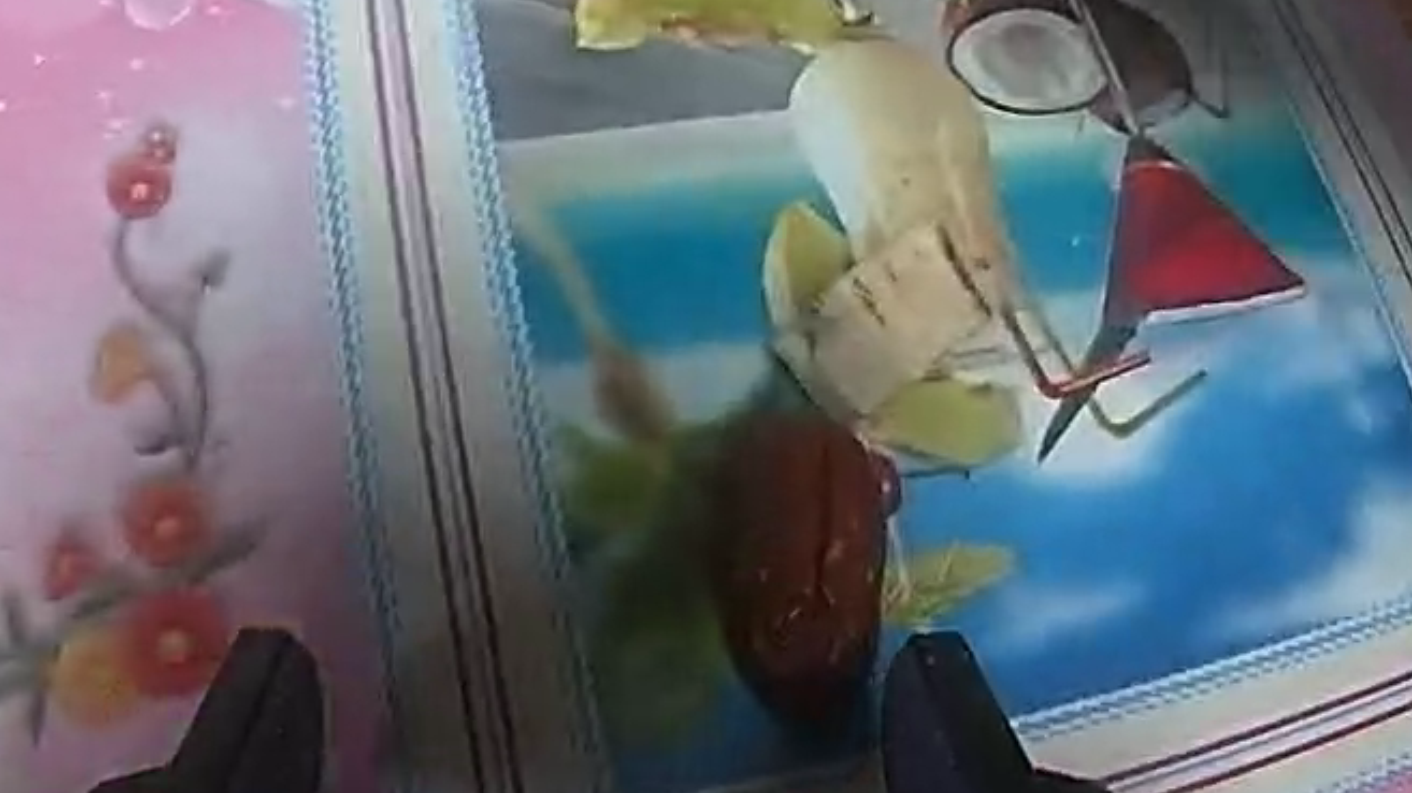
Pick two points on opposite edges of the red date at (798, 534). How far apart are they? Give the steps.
True size ≈ 3.4 cm
Endpoints: (778, 722), (812, 406)
Size in the image = √((812 − 778)² + (722 − 406)²) = 318 px
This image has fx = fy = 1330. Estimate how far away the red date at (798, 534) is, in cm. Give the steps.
Depth = focal length × true size ÷ size in the image = 1330 × 3.4 ÷ 318 = 14.2 cm
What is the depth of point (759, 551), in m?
0.134
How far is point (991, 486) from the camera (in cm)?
15.1
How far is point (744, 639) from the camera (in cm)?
13.8
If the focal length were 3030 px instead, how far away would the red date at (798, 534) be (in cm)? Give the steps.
Depth = focal length × true size ÷ size in the image = 3030 × 3.4 ÷ 318 = 32.4 cm
